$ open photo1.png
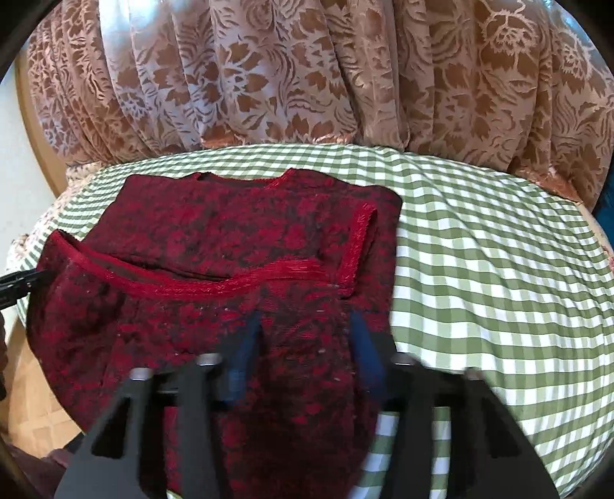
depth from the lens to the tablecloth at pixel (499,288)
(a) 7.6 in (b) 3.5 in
(a) 7.6 in

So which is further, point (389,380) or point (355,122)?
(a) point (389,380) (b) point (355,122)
(b) point (355,122)

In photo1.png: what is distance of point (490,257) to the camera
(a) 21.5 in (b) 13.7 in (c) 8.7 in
(c) 8.7 in

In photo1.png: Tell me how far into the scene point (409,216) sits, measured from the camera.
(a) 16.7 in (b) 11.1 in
(b) 11.1 in

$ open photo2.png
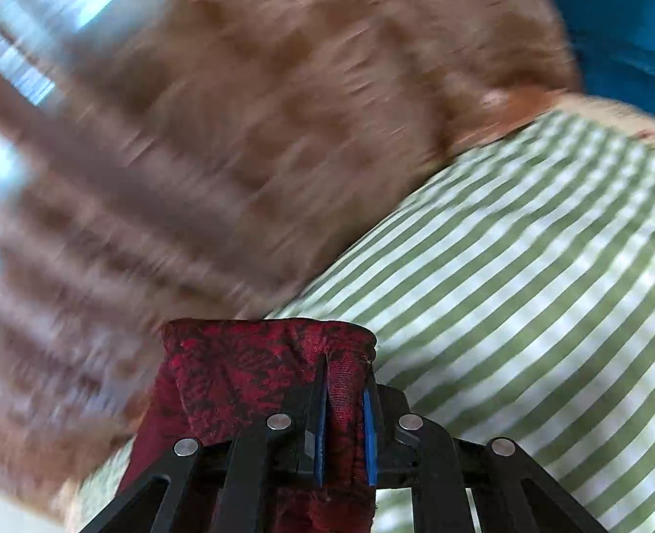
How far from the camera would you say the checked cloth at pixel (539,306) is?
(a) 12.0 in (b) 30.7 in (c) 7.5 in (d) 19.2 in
(c) 7.5 in

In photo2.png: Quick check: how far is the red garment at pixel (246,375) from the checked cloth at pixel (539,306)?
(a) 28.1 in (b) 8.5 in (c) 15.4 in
(b) 8.5 in

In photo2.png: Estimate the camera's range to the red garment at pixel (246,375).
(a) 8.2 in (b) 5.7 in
(b) 5.7 in

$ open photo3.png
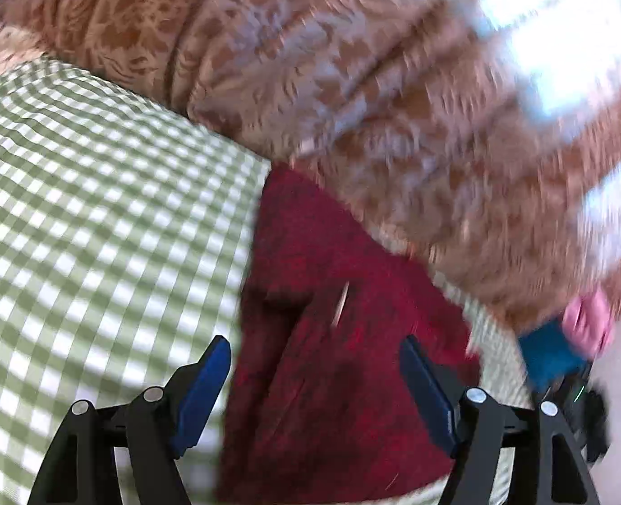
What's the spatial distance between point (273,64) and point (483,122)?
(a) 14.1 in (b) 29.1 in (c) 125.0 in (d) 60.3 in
(a) 14.1 in

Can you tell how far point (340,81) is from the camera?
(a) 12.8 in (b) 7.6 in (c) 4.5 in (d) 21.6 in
(a) 12.8 in

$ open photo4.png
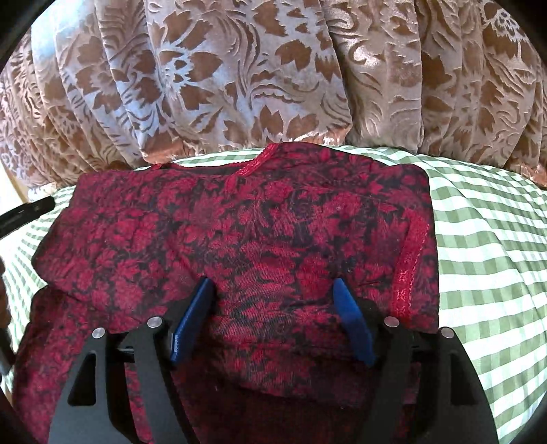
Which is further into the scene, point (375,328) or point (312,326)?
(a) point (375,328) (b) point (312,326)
(b) point (312,326)

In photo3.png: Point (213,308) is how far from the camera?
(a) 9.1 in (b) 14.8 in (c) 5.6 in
(a) 9.1 in

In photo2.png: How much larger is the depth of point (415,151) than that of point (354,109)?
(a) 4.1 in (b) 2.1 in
(b) 2.1 in

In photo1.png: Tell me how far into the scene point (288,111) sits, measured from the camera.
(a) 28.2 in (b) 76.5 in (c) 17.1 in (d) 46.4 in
(c) 17.1 in

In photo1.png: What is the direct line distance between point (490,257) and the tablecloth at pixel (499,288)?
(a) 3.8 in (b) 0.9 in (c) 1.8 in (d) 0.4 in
(c) 1.8 in

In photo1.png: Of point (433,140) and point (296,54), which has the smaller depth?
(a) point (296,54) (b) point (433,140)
(a) point (296,54)

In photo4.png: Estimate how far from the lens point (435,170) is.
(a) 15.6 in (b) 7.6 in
(b) 7.6 in

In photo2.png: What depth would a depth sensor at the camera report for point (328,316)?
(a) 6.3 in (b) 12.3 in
(b) 12.3 in

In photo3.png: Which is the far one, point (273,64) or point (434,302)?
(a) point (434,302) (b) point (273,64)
(a) point (434,302)

